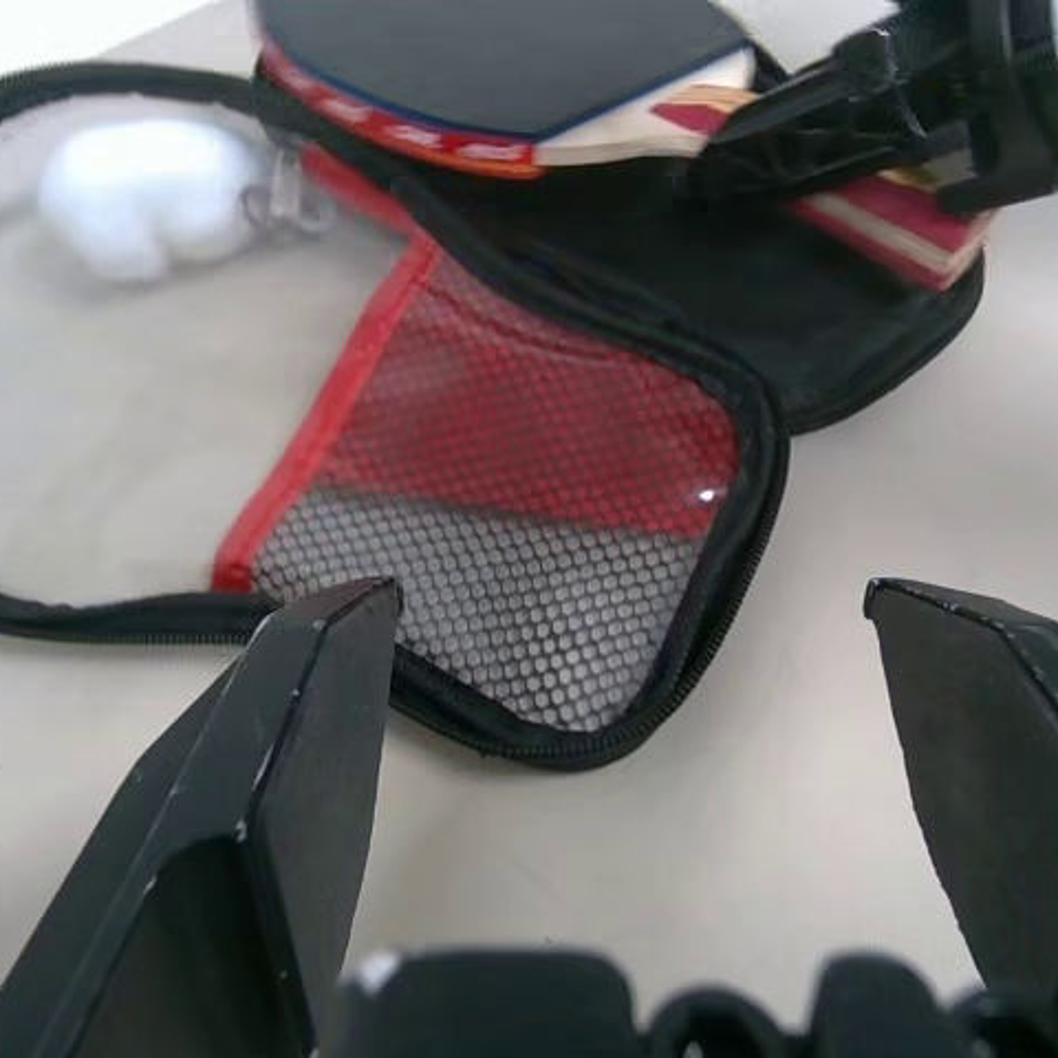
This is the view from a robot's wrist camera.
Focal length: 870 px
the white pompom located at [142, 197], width 6.0 cm
